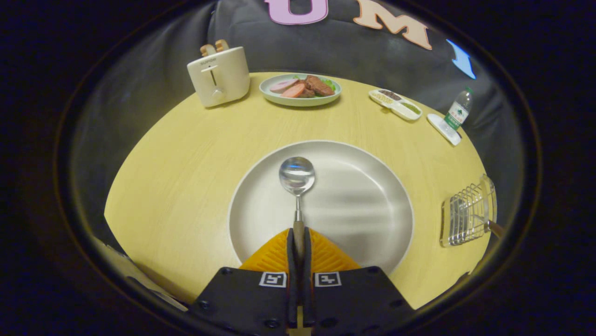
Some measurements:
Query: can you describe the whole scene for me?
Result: a gripper is over a light wooden table set with a big pale plate, a toaster, a dish of food, a bottle and a wire basket. the background is dark, with some large colorful letters along the top.
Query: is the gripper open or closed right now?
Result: the gripper looks closed, with its jaws together.
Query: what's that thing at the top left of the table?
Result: it's a white toaster with slices of bread sticking out of the top.
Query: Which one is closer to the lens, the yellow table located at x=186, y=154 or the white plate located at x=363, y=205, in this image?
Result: the white plate
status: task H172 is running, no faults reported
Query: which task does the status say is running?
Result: the status says task H172 is running.
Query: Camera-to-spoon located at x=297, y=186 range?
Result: 0.188 m
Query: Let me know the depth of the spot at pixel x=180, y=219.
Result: 0.170 m
